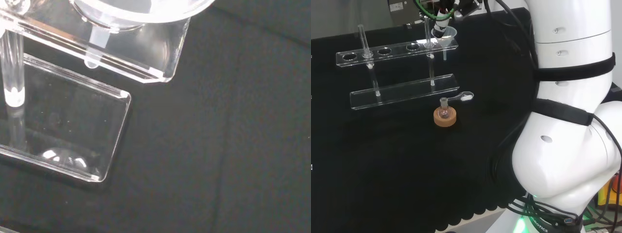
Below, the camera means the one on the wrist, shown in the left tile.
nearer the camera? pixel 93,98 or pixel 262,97 pixel 93,98
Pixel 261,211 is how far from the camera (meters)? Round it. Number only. 0.38
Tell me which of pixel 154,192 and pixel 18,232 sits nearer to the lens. pixel 18,232
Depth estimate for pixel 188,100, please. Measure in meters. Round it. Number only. 0.40
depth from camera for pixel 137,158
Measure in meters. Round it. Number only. 0.36
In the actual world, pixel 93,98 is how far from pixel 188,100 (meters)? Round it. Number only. 0.10
